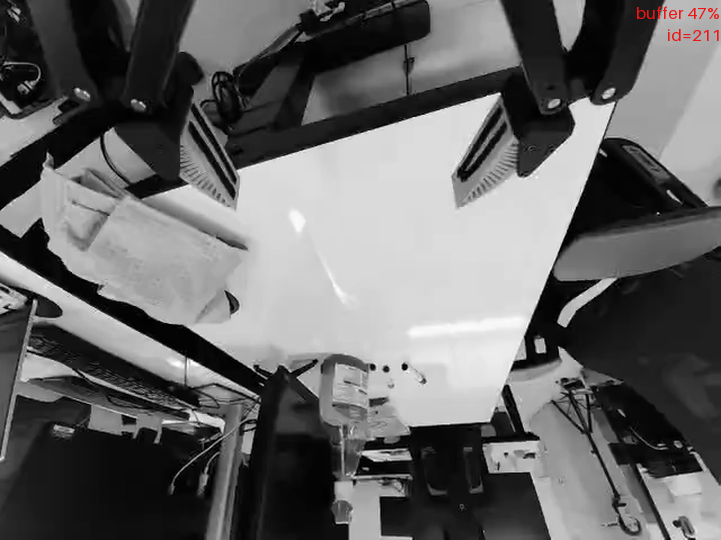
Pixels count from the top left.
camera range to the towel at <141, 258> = 299 millimeters.
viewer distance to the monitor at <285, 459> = 475 millimeters.
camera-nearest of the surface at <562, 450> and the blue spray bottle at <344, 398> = The blue spray bottle at <344, 398>.
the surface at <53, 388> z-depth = 741 millimeters.
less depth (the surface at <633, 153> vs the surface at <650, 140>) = The surface at <633, 153>.
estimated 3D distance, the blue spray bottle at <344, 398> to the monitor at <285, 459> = 142 millimeters.
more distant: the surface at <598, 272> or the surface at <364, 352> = The surface at <364, 352>.
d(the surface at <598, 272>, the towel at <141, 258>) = 527 millimeters.
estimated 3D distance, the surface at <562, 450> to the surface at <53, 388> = 4493 millimeters.
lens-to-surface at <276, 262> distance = 359 millimeters.
